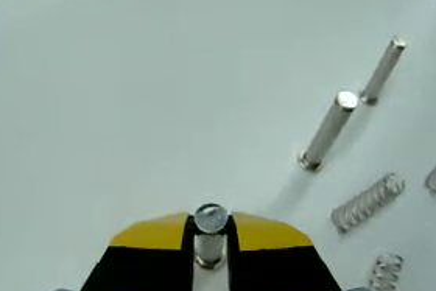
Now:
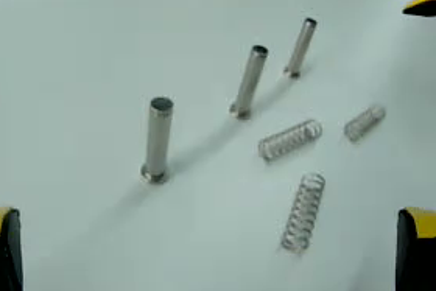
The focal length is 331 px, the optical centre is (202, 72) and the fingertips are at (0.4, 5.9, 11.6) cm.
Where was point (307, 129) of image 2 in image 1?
[387, 188]
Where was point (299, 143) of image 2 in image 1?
[378, 205]
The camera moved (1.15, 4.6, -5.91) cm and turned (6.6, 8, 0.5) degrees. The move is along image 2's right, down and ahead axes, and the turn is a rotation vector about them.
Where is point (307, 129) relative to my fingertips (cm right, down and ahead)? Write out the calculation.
Match in image 1: (387, 188)
Lens distortion: too large to triangulate
Estimated depth ≈ 23.1 cm
Right of the camera ≈ 7.7 cm
Down from the camera ≈ 4.2 cm
Offset = (right, down, depth) - fingertips = (7.7, 4.2, 23.1) - (0.4, 5.9, 11.6) = (7.3, -1.7, 11.5) cm
Between the fingers? no
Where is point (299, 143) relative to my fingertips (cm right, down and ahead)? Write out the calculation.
Match in image 1: (378, 205)
Lens distortion: too large to triangulate
Estimated depth ≈ 22.6 cm
Right of the camera ≈ 7.0 cm
Down from the camera ≈ 5.1 cm
Offset = (right, down, depth) - fingertips = (7.0, 5.1, 22.6) - (0.4, 5.9, 11.6) = (6.6, -0.8, 11.0) cm
Between the fingers? no
